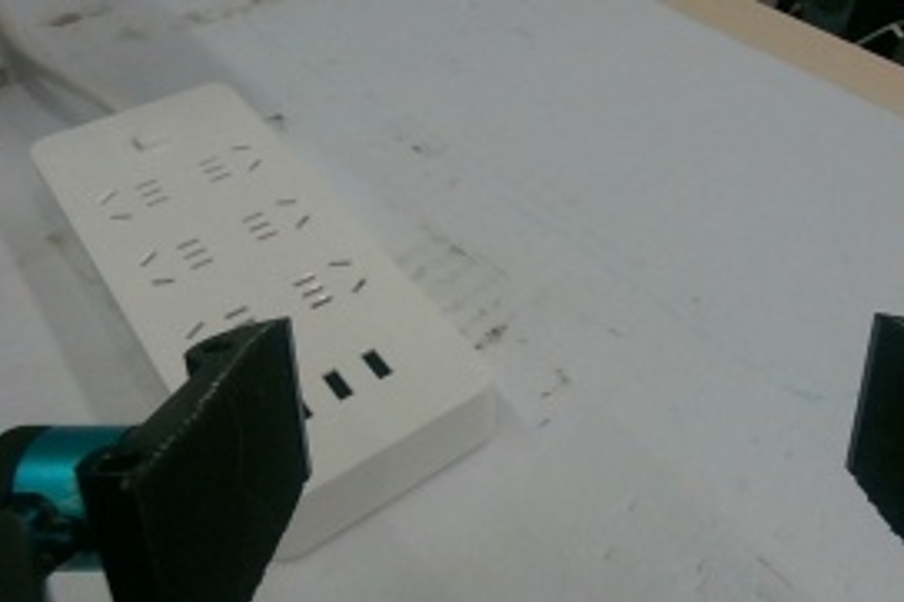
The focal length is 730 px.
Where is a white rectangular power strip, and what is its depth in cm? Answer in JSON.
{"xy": [224, 241], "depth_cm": 26.1}
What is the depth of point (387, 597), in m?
0.214
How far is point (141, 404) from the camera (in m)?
0.253
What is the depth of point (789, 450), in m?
0.248
